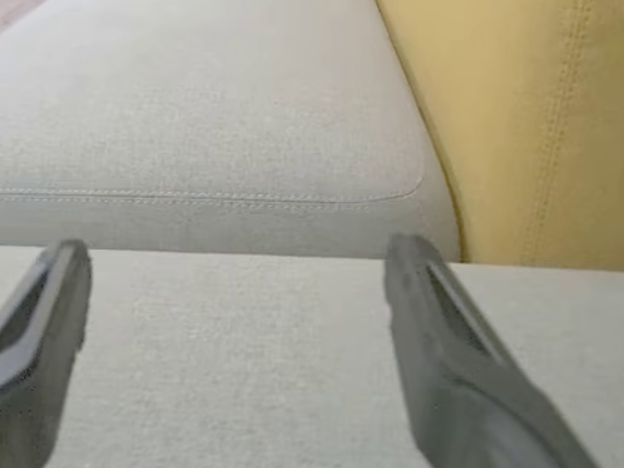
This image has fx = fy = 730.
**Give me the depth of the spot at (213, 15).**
I'd say 94.5 cm.

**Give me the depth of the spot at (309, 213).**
I'd say 60.0 cm.

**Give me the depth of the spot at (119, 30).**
I'd say 86.9 cm.

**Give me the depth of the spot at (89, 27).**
I'd say 88.5 cm.

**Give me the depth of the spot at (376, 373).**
I'd say 34.3 cm.

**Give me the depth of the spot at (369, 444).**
I'd say 30.2 cm.

